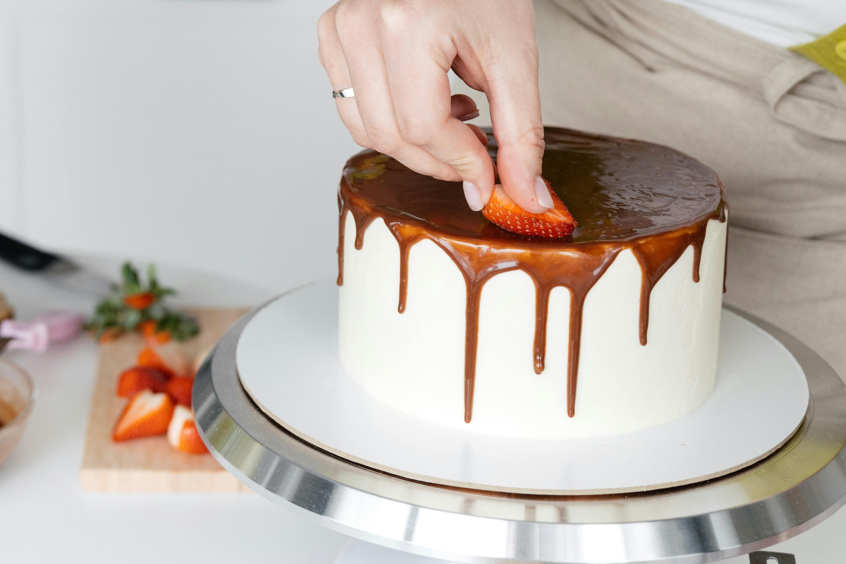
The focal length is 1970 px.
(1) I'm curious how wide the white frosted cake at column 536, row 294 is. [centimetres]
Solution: Approximately 17.2 centimetres.
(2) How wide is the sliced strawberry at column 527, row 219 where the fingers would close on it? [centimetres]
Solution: Approximately 2.6 centimetres.
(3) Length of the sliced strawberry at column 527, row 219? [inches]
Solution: Approximately 1.6 inches.
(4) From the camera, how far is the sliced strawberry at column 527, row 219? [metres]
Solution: Approximately 0.864 metres.
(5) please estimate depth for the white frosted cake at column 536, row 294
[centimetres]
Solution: Approximately 86.6 centimetres.
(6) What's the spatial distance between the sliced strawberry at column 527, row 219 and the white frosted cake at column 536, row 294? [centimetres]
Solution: Approximately 3.3 centimetres.
